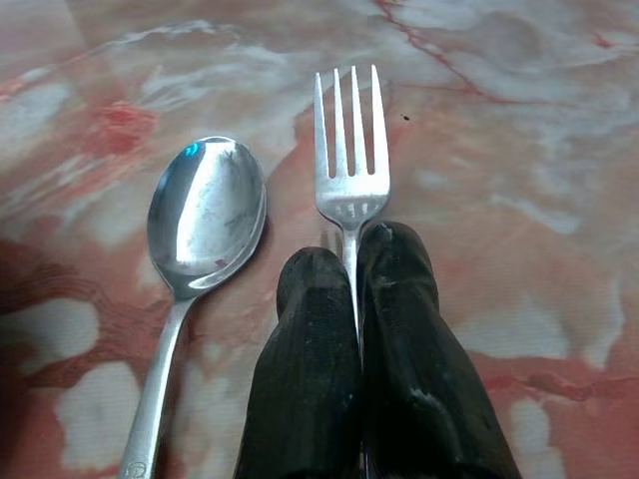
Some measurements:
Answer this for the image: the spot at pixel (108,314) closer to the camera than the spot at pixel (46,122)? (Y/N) Y.
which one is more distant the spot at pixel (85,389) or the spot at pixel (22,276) The spot at pixel (22,276).
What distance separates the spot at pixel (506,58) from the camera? About 21.5 cm.
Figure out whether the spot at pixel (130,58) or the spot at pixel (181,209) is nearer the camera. The spot at pixel (181,209).
